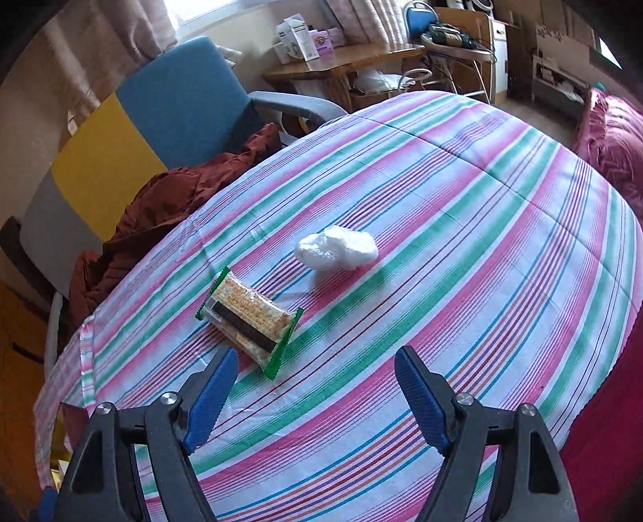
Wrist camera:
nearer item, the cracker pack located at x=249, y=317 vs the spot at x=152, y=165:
The cracker pack located at x=249, y=317.
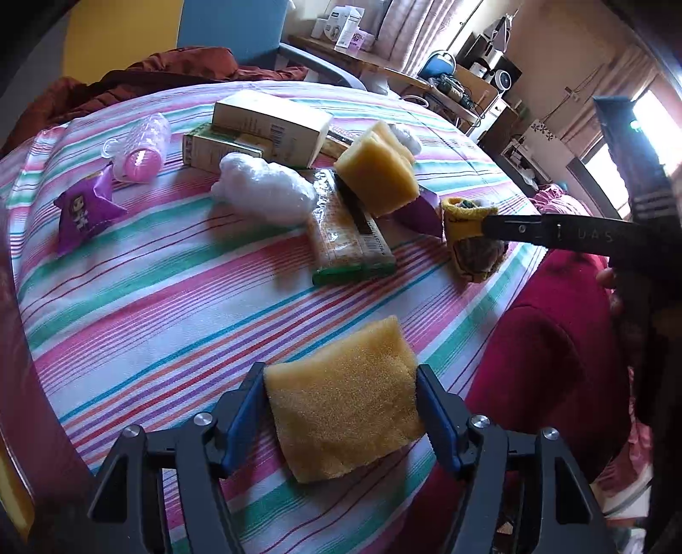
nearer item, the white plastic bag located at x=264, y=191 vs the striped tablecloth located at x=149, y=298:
The striped tablecloth.
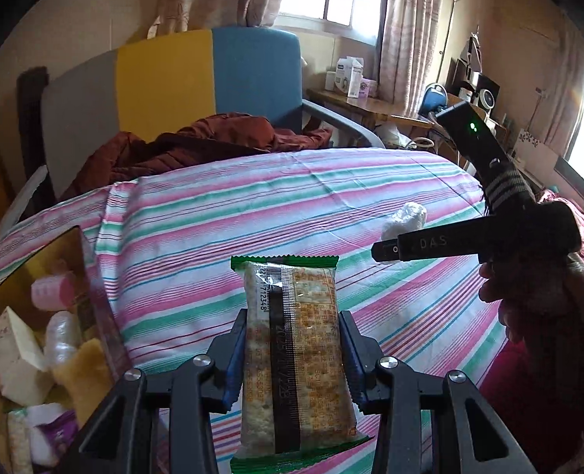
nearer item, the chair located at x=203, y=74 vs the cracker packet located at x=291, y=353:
The cracker packet.
